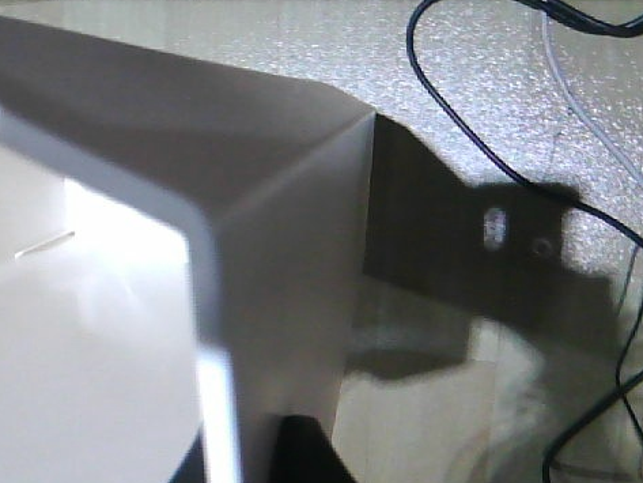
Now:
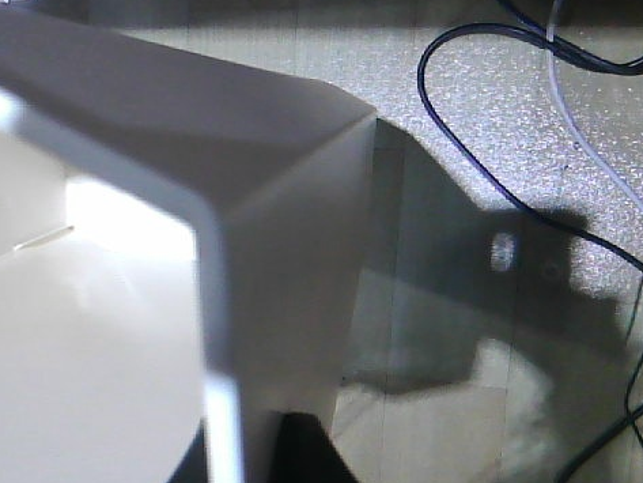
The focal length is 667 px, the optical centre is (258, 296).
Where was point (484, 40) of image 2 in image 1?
[475, 0]
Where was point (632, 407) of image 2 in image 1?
[623, 380]
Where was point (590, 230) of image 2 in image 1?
[583, 199]
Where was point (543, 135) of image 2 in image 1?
[535, 100]
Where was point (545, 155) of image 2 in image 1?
[538, 121]
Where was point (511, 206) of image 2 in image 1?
[502, 176]
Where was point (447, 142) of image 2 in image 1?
[437, 107]
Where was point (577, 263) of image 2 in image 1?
[569, 233]
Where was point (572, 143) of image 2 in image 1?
[566, 109]
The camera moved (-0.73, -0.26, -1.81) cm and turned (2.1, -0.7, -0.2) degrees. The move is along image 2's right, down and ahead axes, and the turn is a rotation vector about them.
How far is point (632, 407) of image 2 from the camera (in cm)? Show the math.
Match in image 1: (623, 380)
Lens distortion: small
With the camera's turn undone = (623, 380) rotated by (-2.1, 0.7, 0.2) degrees = (635, 407)
Parallax in x = 635 - 632 = 3 px, too small to triangulate
Depth ≈ 65.6 cm
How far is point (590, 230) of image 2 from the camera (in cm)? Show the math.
Match in image 1: (583, 199)
Lens distortion: small
With the camera's turn undone = (583, 199) rotated by (-2.1, 0.7, 0.2) degrees = (592, 224)
Parallax in y = 224 - 230 = -6 px, too small to triangulate
Depth ≈ 63.6 cm
